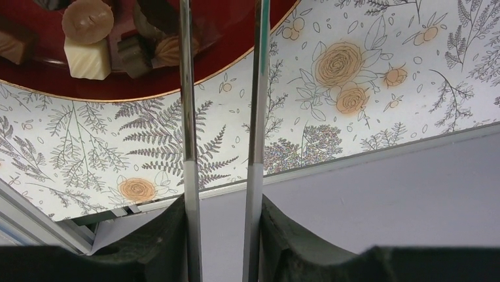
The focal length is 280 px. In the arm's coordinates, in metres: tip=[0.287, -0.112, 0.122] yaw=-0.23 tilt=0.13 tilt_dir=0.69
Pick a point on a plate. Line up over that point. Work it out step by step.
Plate: at (36, 70)
Spot straight below the gripper: (213, 82)
Offset right in the picture ≈ -0.126 m
Offset up in the picture ≈ 0.025 m
Picture right, in the arm's axes = (cos(yaw), sin(yaw)) = (cos(-0.23), sin(-0.23)) = (0.974, -0.228)
Picture up, in the arm's axes = (-sin(yaw), cos(yaw)) = (0.228, 0.974)
Move = offset right × picture right + offset up × picture up = -0.126 × (0.974, -0.228) + 0.025 × (0.228, 0.974) = (-0.117, 0.053) m
New position = tip + move = (0.287, -0.112) + (-0.117, 0.053) = (0.170, -0.059) m
Distance to move = √((-0.117)² + 0.053²) = 0.128 m
Lined up already (within 0.02 m)? 0.128 ≥ 0.02, so no
